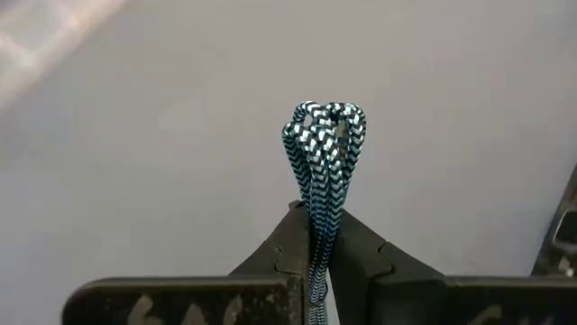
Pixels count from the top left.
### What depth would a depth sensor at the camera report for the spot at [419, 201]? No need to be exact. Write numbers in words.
Two hundred sixty-seven millimetres.

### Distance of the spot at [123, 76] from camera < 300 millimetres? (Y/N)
Y.

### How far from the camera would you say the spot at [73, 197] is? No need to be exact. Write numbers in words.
One hundred ninety-four millimetres.

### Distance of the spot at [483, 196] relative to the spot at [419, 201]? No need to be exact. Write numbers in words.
Seventy-seven millimetres.

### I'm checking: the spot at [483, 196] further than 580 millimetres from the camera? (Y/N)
N.

